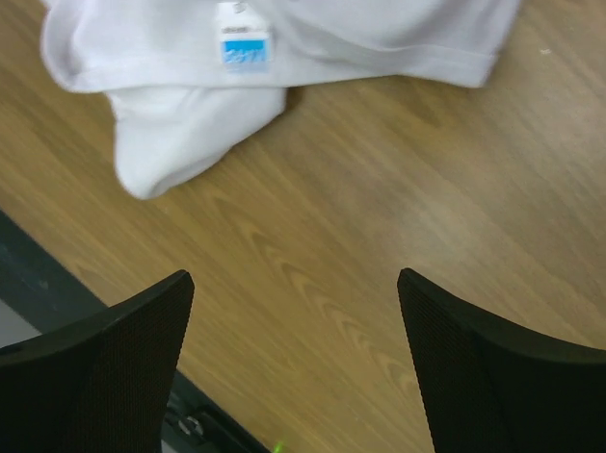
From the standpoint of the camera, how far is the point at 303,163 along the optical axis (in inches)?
8.85

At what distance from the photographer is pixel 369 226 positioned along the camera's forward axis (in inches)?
9.05

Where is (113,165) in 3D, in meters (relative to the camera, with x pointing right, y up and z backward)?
(-0.136, 0.043, -0.272)

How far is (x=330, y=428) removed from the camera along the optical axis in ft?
1.094

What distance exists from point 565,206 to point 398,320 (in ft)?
0.396

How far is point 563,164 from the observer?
182 millimetres

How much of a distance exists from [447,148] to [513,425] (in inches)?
6.05

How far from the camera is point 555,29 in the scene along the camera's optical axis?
15.9 centimetres

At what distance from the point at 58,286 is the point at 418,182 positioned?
347 millimetres

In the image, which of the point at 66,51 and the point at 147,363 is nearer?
the point at 147,363

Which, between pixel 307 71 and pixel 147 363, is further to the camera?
pixel 307 71

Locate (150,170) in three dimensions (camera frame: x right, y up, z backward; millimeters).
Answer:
(-83, 31, -209)

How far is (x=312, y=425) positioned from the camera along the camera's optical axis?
0.341 metres

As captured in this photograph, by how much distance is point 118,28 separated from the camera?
0.181 meters

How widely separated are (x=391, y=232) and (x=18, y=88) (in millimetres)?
274

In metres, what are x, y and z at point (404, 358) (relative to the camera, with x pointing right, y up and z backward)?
(0.072, -0.094, -0.270)

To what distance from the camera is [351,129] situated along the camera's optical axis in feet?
0.676

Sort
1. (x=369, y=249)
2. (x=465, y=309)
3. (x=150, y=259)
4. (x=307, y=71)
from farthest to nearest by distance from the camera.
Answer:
(x=150, y=259) > (x=369, y=249) > (x=307, y=71) > (x=465, y=309)

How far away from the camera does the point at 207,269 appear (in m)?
0.290

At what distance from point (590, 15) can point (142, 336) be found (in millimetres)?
206

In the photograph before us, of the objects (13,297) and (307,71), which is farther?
(13,297)

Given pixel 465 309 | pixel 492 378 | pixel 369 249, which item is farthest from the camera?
pixel 369 249

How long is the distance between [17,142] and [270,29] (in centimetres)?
23.7
